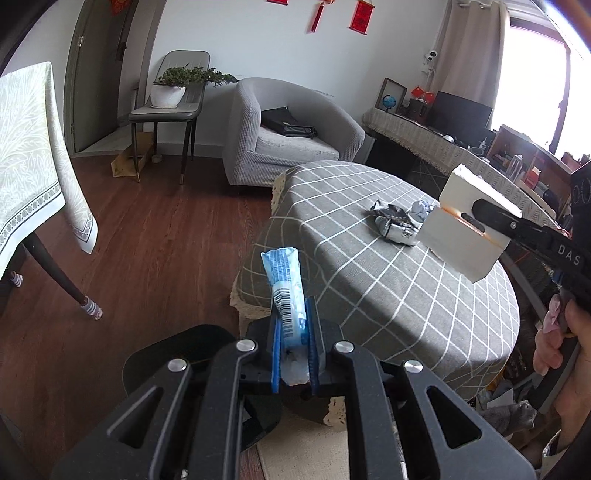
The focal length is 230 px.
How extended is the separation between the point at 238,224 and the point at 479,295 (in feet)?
3.22

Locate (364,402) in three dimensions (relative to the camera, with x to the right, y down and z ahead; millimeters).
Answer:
(20, 45, 51)

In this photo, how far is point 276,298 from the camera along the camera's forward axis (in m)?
0.11

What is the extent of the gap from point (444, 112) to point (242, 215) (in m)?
1.70

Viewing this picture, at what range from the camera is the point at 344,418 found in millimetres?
200

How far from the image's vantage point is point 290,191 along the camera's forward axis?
0.29 metres

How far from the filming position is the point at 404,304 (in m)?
0.19

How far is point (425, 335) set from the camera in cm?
16.5

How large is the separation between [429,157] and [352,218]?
1.14 metres

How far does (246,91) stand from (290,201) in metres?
0.99

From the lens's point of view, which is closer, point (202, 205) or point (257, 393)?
point (257, 393)

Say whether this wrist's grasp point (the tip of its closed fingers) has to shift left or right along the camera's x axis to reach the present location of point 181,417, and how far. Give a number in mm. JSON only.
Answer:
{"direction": "left", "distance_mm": 33}

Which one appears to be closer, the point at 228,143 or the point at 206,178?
the point at 228,143

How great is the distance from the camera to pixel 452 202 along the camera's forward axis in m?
0.15

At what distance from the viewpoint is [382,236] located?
27.3cm

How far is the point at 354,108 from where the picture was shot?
1.53 metres

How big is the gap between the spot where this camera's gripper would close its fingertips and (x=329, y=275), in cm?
7.9

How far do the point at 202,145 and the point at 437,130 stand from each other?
1.83 m

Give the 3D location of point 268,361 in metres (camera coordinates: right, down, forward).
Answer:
(-0.009, 0.043, 0.076)

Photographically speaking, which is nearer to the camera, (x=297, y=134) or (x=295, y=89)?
(x=297, y=134)

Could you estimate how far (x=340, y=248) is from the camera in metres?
0.23

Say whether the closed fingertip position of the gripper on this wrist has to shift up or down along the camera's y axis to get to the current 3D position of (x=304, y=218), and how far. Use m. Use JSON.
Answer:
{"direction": "up", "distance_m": 0.064}

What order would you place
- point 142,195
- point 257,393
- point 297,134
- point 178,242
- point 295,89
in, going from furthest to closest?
point 295,89, point 297,134, point 142,195, point 178,242, point 257,393

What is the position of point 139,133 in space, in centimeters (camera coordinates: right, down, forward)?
(-113.9, -81.9, 124.1)

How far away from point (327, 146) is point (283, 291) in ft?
4.11

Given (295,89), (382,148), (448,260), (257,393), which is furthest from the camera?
(382,148)

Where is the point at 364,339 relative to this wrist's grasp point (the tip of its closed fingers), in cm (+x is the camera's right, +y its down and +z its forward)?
(6.6, 5.3, 6.0)
